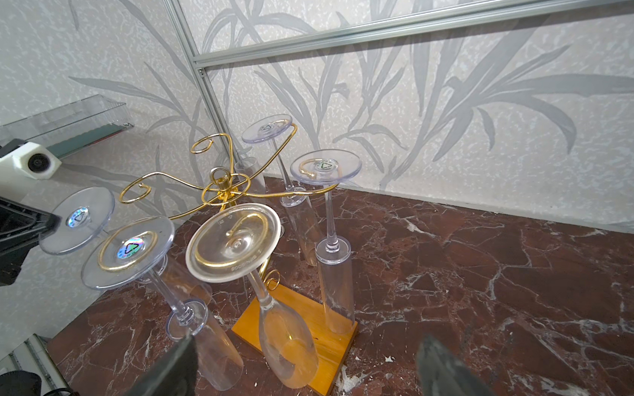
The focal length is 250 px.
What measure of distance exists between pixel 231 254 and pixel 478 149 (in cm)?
61.5

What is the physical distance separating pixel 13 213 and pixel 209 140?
73.5 centimetres

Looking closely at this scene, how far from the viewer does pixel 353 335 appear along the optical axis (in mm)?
441

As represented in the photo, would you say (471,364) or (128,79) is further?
(128,79)

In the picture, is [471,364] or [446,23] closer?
[471,364]

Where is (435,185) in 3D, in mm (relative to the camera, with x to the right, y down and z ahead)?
(314, -30, 698)

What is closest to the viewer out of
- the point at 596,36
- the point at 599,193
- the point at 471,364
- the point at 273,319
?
the point at 273,319

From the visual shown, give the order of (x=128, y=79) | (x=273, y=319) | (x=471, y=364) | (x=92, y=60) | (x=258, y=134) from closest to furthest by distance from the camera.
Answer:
1. (x=273, y=319)
2. (x=258, y=134)
3. (x=471, y=364)
4. (x=92, y=60)
5. (x=128, y=79)

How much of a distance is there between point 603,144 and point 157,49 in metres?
1.08

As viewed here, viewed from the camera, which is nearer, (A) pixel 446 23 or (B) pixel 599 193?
(A) pixel 446 23

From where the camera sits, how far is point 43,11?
53.3cm

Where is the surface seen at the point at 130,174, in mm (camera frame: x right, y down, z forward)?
(-552, -65, 726)

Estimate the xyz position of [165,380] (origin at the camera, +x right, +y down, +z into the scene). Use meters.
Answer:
(-0.043, 0.049, 0.070)

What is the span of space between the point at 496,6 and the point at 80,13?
879 mm

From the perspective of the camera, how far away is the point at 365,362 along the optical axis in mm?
422

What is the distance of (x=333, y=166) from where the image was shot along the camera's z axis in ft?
0.84

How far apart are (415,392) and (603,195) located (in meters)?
0.53

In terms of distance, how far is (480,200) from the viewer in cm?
66.0

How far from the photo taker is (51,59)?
552mm

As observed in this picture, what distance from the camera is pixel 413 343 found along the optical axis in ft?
1.41

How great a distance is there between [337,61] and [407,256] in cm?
46.3

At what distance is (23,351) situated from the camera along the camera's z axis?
0.55 m

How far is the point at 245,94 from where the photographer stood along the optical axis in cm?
82.8
